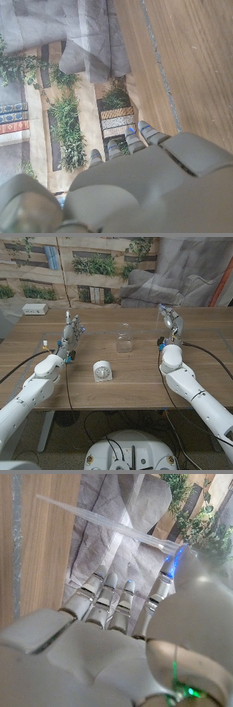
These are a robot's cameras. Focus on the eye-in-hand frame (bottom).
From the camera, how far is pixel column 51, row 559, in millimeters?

Approx. 383 mm.

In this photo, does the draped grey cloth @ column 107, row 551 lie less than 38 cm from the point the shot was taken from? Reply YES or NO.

NO.

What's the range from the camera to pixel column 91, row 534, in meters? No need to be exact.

Approx. 0.48 m.

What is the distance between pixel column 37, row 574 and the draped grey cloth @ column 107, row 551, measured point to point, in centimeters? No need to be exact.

Approx. 23 cm.

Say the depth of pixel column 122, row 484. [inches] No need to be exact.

Approx. 17 in.

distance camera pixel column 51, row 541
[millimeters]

Approx. 357 mm.

